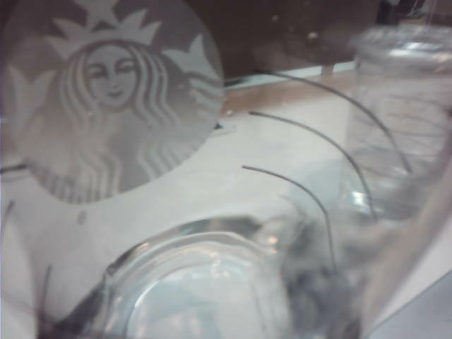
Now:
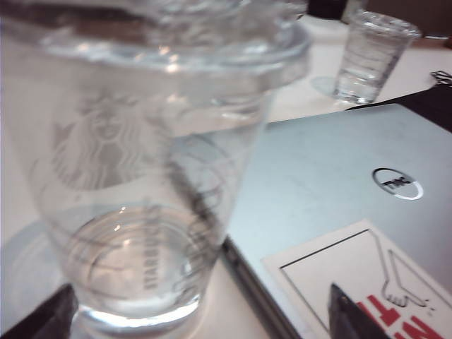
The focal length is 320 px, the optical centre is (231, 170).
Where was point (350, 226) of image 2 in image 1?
out of view
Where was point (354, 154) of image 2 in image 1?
out of view
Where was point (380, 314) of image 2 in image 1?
out of view
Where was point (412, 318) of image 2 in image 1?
out of view
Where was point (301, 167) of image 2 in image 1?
out of view
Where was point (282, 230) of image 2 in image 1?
out of view
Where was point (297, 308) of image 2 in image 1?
out of view
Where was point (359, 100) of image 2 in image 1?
out of view
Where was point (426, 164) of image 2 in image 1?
out of view
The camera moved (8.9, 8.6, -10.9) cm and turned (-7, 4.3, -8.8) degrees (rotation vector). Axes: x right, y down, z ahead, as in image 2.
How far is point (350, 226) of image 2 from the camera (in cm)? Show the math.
Match in image 1: out of view, so can't triangulate
Depth by eye ≈ 21.7 cm
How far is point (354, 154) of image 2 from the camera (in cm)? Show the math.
Match in image 1: out of view, so can't triangulate
Depth by eye ≈ 30.1 cm
